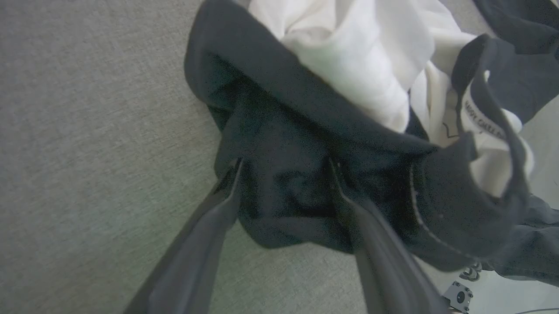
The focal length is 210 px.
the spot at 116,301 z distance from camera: 10.5 centimetres.
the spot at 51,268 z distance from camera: 9.8 centimetres.
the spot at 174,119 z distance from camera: 12.2 centimetres.
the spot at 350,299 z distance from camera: 14.9 centimetres.
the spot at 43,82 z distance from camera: 10.5 centimetres.
